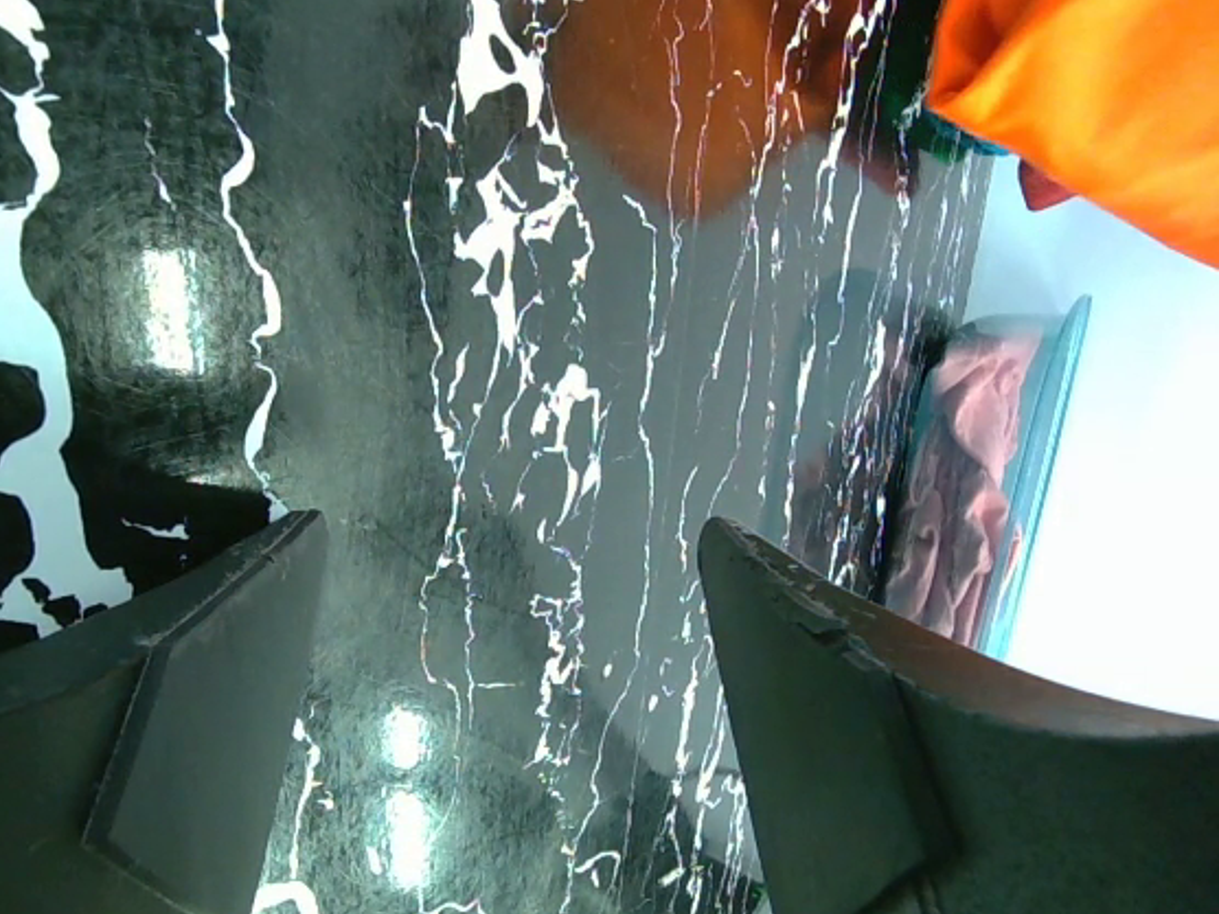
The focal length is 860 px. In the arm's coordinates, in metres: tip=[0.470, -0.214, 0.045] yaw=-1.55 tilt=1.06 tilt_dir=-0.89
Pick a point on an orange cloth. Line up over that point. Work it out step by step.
Orange cloth: at (1075, 60)
Going straight down, the gripper lands at: (378, 498)
Gap right in the picture ~ 0.324 m
Gap up in the picture ~ 0.107 m
Picture right, in the arm's axes = (cos(yaw), sin(yaw)) = (cos(-1.55), sin(-1.55)) = (0.021, -1.000)
Picture up, in the arm's axes = (-sin(yaw), cos(yaw)) = (1.000, 0.021)
Move = gap right * picture right + gap up * picture up = 0.324 * (0.021, -1.000) + 0.107 * (1.000, 0.021) = (0.114, -0.322) m
Goal = tip + move = (0.470, -0.214) + (0.114, -0.322) = (0.584, -0.536) m
Length of the move = sqrt(0.114**2 + (-0.322)**2) = 0.342 m
Lined up before moving (within 0.02 m)? 0.342 >= 0.02, so no
